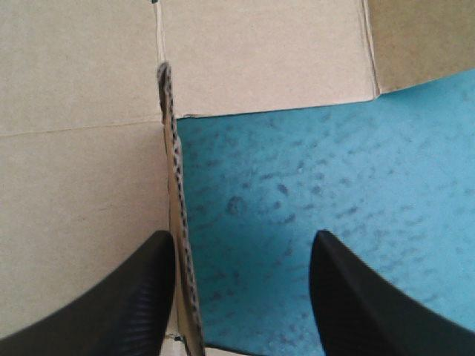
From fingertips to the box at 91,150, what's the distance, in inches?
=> 4.0 inches
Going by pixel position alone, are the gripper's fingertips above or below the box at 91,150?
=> below
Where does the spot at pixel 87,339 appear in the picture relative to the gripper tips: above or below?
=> below
